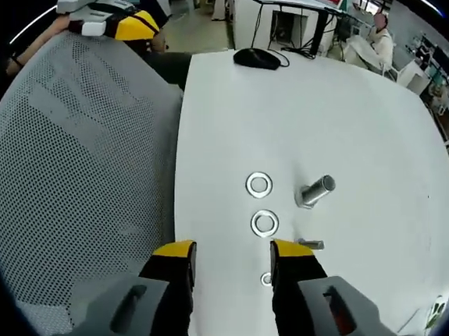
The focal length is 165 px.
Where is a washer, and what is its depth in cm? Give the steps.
Position in the image: (264, 222)
Edges: (251, 227), (279, 220)
Span in pixels = √((279 − 251)² + (227 − 220)²) = 29 px
Actual span ≈ 3.7 cm
Depth = focal length × actual span / span in pixels = 165 × 3.7 / 29 = 21.1 cm
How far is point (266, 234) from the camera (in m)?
0.194
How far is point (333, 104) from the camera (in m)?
0.279
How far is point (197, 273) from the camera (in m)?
0.177
